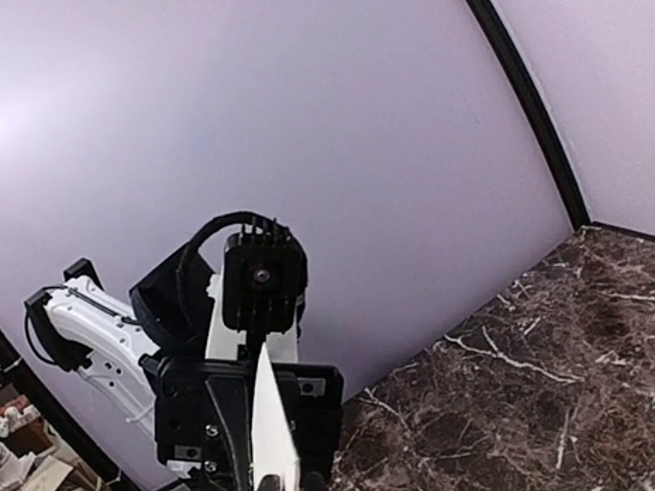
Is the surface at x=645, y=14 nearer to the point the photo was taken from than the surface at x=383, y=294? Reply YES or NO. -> YES
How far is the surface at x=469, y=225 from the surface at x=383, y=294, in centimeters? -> 19.6
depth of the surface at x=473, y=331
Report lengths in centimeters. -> 76.1
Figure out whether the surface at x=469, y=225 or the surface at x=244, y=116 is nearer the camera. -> surface at x=244, y=116
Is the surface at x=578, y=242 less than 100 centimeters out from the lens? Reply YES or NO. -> YES
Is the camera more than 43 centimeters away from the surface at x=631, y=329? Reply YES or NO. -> YES
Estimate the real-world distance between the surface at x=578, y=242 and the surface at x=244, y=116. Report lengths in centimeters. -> 61.7
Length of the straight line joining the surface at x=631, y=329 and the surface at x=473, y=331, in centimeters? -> 26.9
